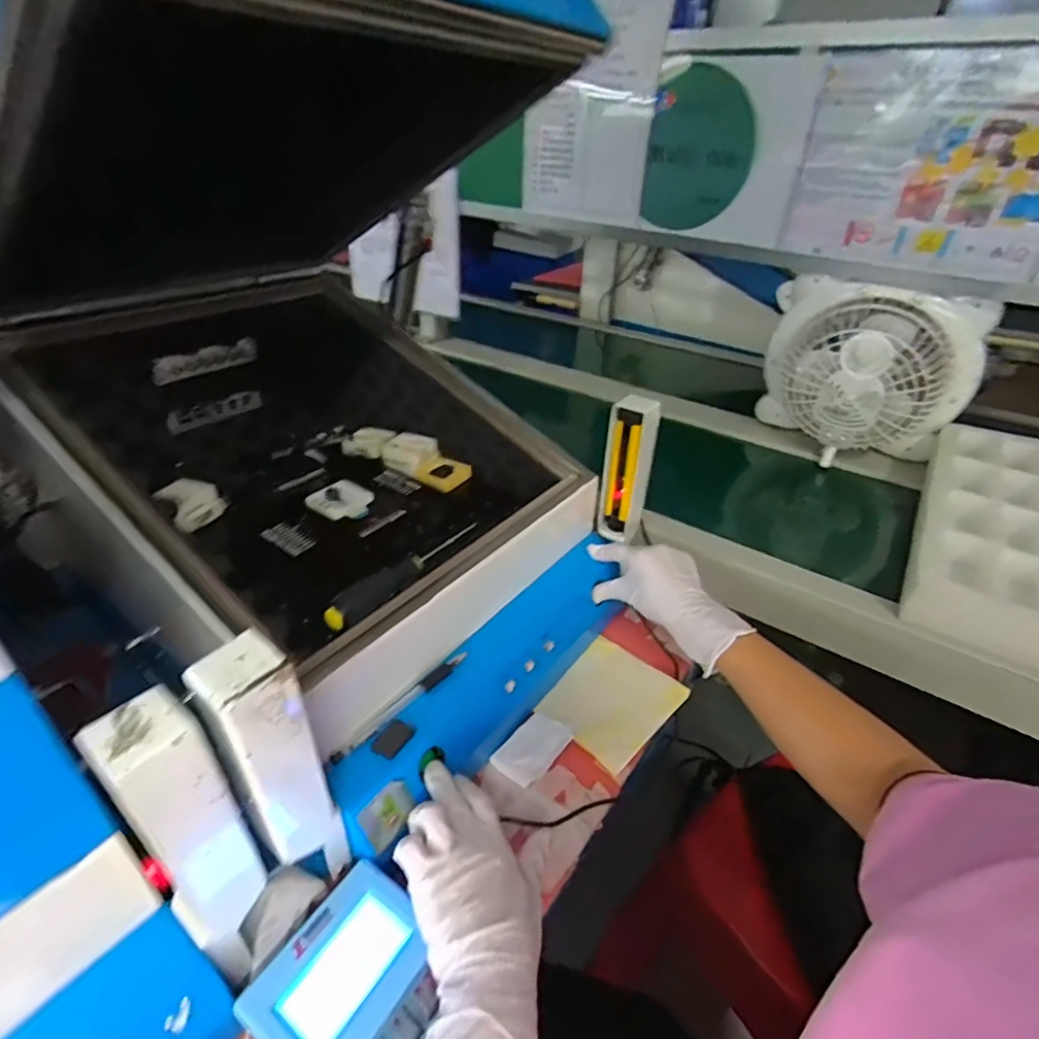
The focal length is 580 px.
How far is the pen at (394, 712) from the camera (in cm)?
45.6
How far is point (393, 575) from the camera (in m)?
0.522
